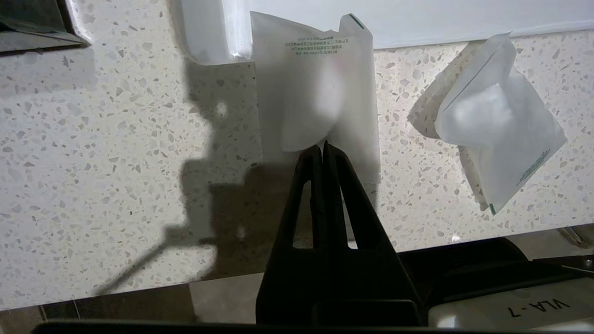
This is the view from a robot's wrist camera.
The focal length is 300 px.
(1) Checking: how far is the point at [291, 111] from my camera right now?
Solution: 0.161 m
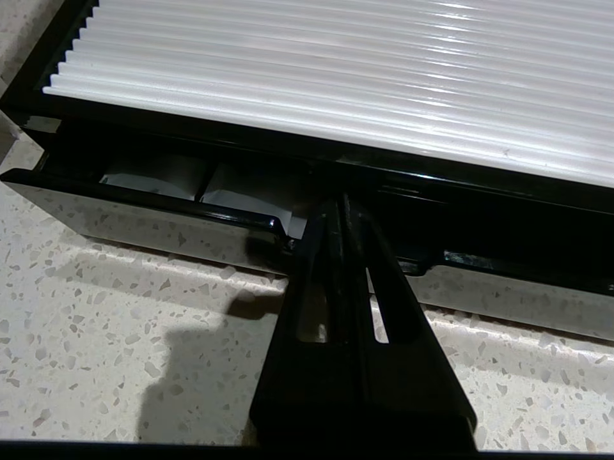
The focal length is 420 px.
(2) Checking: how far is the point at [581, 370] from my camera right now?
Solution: 0.137 m
